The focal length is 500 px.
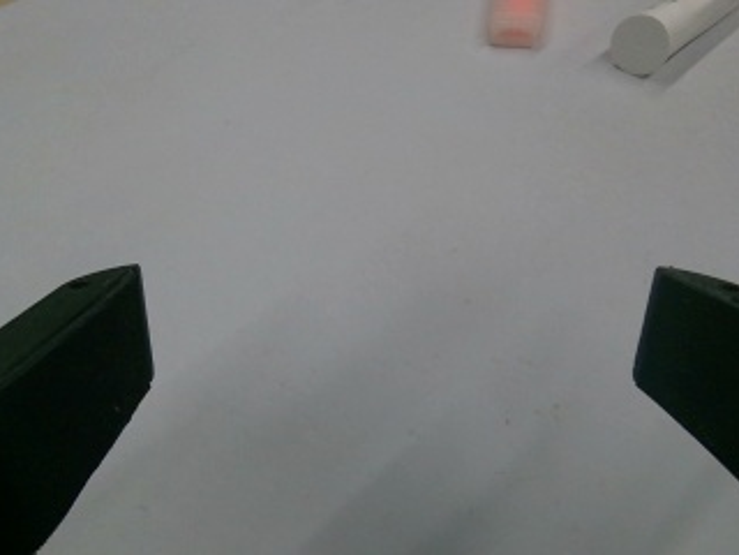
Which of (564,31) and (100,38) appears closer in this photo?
(564,31)

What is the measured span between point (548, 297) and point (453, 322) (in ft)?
0.112

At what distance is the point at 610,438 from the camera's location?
14.6cm

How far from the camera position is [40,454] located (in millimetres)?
62

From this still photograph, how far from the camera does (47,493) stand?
0.064m

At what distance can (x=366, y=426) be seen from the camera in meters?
0.153

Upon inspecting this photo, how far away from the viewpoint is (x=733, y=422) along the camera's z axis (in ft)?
0.253

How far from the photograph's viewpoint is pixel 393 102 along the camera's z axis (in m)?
0.240

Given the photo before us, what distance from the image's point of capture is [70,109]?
0.260 metres

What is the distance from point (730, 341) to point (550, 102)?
18.2 centimetres

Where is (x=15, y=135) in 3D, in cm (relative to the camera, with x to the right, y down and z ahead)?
(-18.2, -7.3, 25.1)

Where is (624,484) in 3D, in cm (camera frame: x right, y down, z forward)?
(7.0, 5.7, 13.9)

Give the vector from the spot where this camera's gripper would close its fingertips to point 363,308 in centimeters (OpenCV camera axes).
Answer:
(-0.9, 0.9, 6.5)

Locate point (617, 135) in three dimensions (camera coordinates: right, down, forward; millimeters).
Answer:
(106, -61, 216)

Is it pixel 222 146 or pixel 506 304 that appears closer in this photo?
pixel 506 304

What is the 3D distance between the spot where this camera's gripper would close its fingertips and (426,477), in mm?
64

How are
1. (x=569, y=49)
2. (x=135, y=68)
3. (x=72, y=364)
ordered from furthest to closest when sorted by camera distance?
(x=135, y=68), (x=569, y=49), (x=72, y=364)

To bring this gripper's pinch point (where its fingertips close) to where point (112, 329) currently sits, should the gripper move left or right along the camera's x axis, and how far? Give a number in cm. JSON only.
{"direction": "left", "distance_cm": 4.7}

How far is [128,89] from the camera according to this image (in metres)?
0.267

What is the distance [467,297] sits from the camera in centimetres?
17.7

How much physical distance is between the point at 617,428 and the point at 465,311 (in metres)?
0.058

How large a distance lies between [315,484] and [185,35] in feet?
0.878

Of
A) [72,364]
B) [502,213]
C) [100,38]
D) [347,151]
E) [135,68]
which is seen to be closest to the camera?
[72,364]

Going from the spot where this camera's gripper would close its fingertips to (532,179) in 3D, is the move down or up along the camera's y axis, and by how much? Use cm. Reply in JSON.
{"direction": "up", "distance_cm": 4.2}

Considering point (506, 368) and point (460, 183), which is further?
point (460, 183)

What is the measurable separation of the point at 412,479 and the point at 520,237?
3.82 inches

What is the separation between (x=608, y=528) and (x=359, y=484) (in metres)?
0.067
